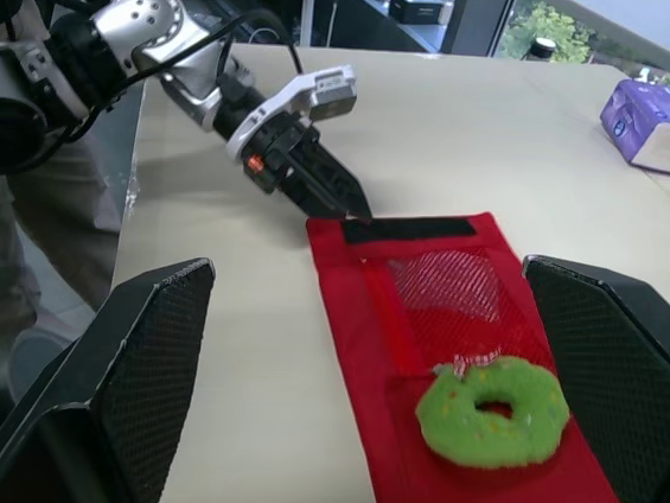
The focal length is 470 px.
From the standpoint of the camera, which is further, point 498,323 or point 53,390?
point 498,323

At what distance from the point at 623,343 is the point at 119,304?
0.256 ft

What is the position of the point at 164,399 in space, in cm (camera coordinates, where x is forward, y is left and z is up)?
(7.2, 2.7, -2.3)

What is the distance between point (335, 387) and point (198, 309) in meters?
0.220

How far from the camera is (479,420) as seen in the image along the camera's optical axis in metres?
0.246

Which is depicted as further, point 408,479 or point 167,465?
point 408,479

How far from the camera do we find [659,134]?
1.675 feet

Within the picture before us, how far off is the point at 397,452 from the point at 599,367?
0.698 feet

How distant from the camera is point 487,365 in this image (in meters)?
0.267

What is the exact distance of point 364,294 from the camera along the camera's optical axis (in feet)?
1.146

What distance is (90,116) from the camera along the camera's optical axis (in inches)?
13.96

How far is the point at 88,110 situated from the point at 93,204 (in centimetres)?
56.6

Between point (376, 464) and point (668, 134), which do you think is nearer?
point (376, 464)

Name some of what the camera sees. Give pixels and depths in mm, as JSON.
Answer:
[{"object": "pouch", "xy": [461, 343], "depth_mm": 324}]

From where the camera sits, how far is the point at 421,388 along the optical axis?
11.66 inches

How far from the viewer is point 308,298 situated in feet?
1.137

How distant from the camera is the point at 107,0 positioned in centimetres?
35.8

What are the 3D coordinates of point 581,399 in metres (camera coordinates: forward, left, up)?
(0.083, -0.044, -0.026)
